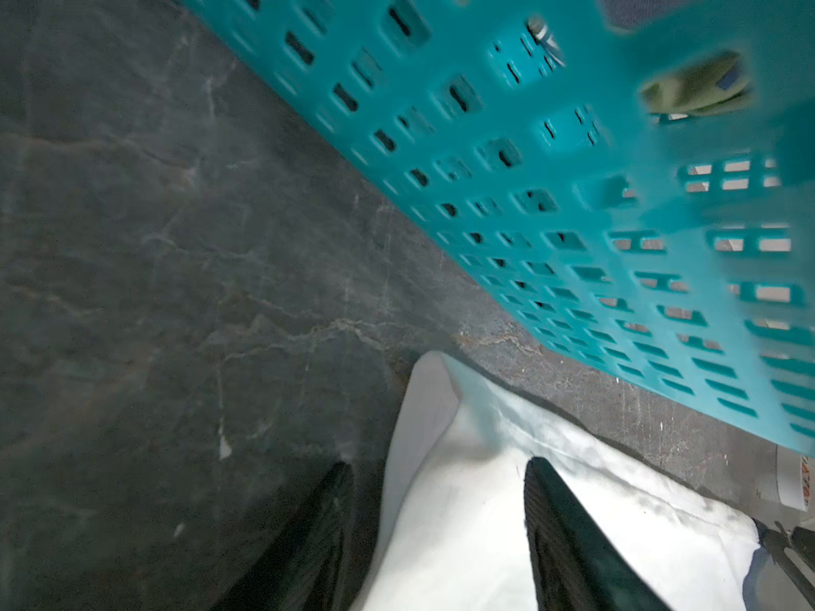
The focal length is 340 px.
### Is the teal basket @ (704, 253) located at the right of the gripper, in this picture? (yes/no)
yes

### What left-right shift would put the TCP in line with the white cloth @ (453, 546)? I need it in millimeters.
right: 5

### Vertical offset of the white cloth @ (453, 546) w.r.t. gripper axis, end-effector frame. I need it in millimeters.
down: 31

